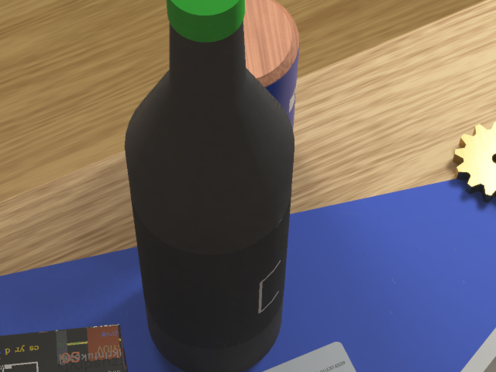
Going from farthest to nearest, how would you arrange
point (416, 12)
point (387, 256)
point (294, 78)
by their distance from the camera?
point (416, 12) > point (387, 256) > point (294, 78)

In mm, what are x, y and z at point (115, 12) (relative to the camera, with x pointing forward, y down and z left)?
(1736, -218, 165)

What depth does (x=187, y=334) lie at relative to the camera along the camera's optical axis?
0.717 meters

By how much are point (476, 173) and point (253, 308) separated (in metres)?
0.191

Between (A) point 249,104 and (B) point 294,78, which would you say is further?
(B) point 294,78

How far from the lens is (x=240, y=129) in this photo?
578 mm

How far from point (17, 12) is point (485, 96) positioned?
39.13 inches

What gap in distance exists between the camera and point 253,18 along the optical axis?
0.733 m

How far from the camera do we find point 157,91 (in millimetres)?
587

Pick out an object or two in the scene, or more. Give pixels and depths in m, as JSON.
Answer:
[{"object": "bottle", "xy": [211, 195], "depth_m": 0.594}]

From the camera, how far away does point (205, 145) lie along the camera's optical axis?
1.895ft

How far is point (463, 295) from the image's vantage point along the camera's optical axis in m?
0.789

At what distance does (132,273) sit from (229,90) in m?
0.257

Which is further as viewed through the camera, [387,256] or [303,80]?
[303,80]

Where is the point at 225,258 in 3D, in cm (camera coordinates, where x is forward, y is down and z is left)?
(63.7, 3.3, 1.0)

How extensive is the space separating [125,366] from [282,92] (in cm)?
18.9

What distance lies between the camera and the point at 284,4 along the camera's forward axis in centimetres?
174.5

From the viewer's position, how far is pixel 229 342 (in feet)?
2.369
